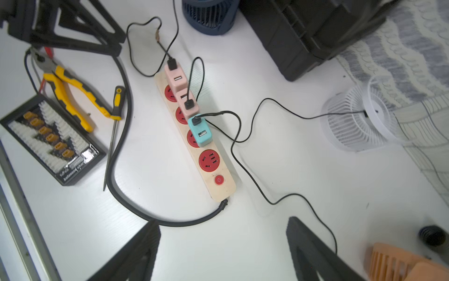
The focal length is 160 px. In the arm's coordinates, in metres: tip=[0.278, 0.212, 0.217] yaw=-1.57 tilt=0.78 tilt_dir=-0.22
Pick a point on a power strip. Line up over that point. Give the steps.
Power strip: at (206, 156)
Spot straight below the gripper: (199, 201)
Error right in the image ≈ 0.007 m
Error up in the image ≈ 0.072 m
Image right, in the arm's axes = (cos(yaw), sin(yaw)) = (cos(-1.57), sin(-1.57)) = (0.001, -1.000)
Image up, in the arm's axes = (-sin(yaw), cos(yaw)) = (1.000, 0.001)
Move = error right * image right + error up * image up = 0.007 * (0.001, -1.000) + 0.072 * (1.000, 0.001) = (0.072, -0.007) m
New position = tip + move = (0.278, 0.212) + (0.072, -0.007) = (0.350, 0.205) m
Length of the move = sqrt(0.072^2 + (-0.007)^2) = 0.072 m
Lined up before moving (within 0.02 m)? 0.072 >= 0.02, so no
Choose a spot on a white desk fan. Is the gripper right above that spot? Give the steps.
White desk fan: at (357, 132)
Spot straight below the gripper: (199, 201)
Error right in the image ≈ 0.308 m
Error up in the image ≈ 0.126 m
Image right, in the arm's axes = (cos(yaw), sin(yaw)) = (cos(-1.57), sin(-1.57)) = (0.001, -1.000)
Image up, in the arm's axes = (-sin(yaw), cos(yaw)) = (1.000, 0.001)
Move = error right * image right + error up * image up = 0.308 * (0.001, -1.000) + 0.126 * (1.000, 0.001) = (0.126, -0.308) m
New position = tip + move = (0.278, 0.212) + (0.126, -0.308) = (0.404, -0.096) m
Length of the move = sqrt(0.126^2 + (-0.308)^2) = 0.333 m
Lined up (within 0.02 m)? 0.333 >= 0.02, so no
